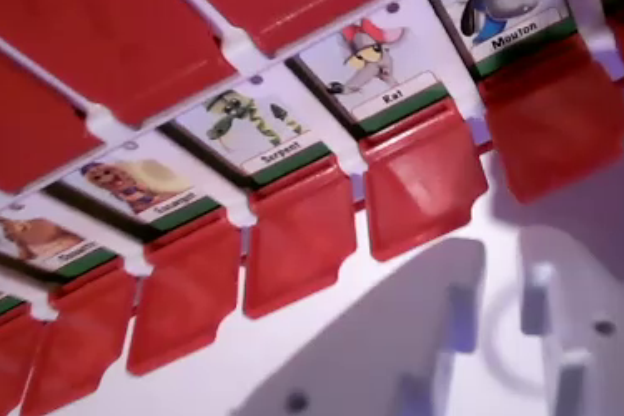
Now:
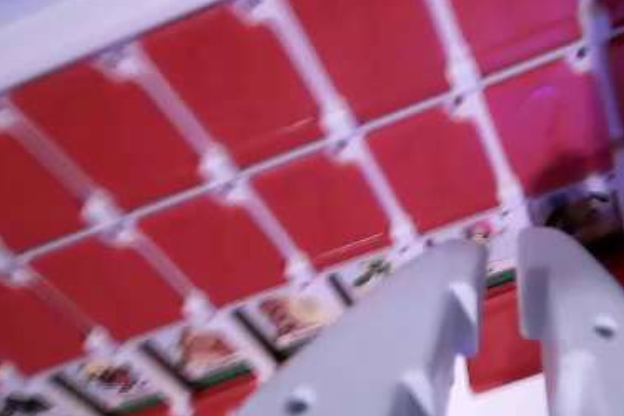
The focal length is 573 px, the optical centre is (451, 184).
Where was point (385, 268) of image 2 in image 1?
[247, 111]
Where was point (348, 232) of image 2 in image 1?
[158, 62]
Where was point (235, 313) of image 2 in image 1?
[51, 195]
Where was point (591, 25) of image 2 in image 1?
out of view
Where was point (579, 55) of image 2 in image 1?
out of view
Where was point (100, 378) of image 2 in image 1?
out of view
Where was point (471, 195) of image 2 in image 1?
out of view
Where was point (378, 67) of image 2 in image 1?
out of view
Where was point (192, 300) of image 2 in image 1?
out of view
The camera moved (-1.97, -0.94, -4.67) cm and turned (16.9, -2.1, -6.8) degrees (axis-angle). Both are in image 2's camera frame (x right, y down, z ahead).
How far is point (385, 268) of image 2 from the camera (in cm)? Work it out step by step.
In image 1: (247, 111)
Lens distortion: small
With the camera's turn undone = (247, 111) rotated by (-16.9, 2.1, 6.8) degrees = (270, 258)
Disparity in x = 270 - 385 = -115 px
Pixels from centre = 270 - 451 = -181 px
Depth = (focal length * move right - pixels from centre * move ahead) / disparity = (573 * (-1.97) - (-181) * (-4.67)) / (-115) = (-1128.81 - 845.27) / (-115) = -1974.08 / (-115) = 17.2 cm
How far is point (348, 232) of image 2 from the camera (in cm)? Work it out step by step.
In image 1: (158, 62)
Lens distortion: small
With the camera's turn undone = (158, 62) rotated by (-16.9, 2.1, 6.8) degrees = (197, 202)
Disparity in x = 197 - 348 = -151 px
Pixels from centre = 197 - 451 = -254 px
Depth = (focal length * move right - pixels from centre * move ahead) / disparity = (573 * (-1.97) - (-254) * (-4.67)) / (-151) = (-1128.81 - 1186.18) / (-151) = -2314.99 / (-151) = 15.3 cm
